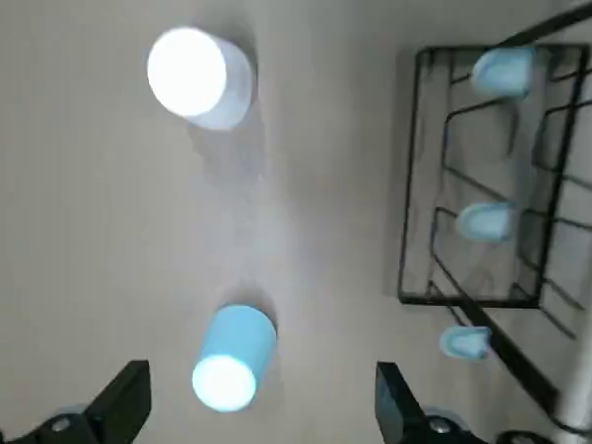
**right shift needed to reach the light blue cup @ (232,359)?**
Nope.

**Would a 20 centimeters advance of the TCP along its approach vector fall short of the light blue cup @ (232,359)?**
Nope.

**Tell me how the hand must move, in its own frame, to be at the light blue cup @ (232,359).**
Left by 3.9 centimeters, down by 6.6 centimeters and forward by 15.7 centimeters.

